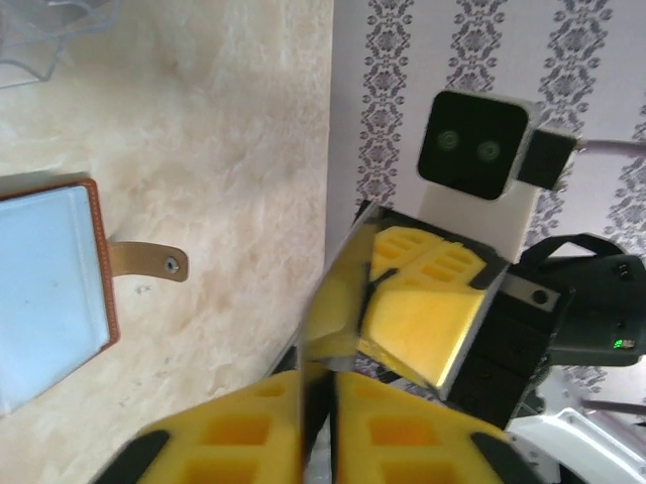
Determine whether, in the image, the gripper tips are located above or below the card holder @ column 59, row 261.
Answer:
below
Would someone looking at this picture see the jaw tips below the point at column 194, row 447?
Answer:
no
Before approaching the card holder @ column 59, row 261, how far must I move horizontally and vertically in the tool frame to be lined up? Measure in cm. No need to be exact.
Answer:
13 cm left, 2 cm down
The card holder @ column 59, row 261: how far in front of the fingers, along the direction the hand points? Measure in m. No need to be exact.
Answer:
0.10 m
